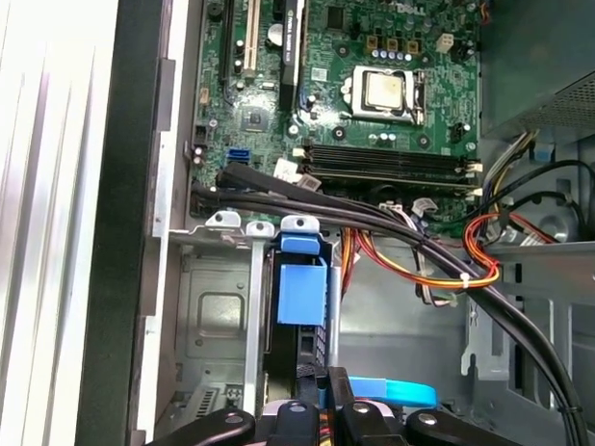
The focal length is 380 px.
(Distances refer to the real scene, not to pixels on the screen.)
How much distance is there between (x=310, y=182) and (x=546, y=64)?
189 mm

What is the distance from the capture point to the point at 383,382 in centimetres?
16.3

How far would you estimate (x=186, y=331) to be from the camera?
0.307 meters

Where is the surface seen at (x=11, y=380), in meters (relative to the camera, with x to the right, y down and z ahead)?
(-0.227, 0.125, 0.297)

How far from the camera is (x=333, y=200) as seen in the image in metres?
0.247

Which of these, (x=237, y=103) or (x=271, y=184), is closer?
(x=271, y=184)

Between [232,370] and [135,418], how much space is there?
0.550 feet

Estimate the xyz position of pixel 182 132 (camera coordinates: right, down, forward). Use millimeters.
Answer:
(-84, -66, 278)

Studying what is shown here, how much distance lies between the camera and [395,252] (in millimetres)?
333

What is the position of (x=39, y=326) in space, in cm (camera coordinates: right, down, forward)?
(-20.7, 8.3, 30.3)

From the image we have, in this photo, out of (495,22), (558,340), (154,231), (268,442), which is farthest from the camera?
(495,22)

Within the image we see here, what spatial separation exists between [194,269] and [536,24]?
1.057ft

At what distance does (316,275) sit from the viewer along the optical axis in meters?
0.169

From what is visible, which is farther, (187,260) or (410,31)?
(410,31)

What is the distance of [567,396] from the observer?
0.198 m

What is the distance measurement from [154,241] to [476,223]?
24.8cm

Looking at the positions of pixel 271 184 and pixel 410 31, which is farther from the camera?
pixel 410 31

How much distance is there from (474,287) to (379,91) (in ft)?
0.596

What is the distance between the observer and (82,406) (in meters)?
0.139

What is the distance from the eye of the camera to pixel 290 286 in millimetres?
167

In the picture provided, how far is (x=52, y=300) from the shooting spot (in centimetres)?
30.5

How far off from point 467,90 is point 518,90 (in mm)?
50

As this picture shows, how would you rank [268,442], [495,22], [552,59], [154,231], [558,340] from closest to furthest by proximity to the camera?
[268,442]
[154,231]
[558,340]
[552,59]
[495,22]
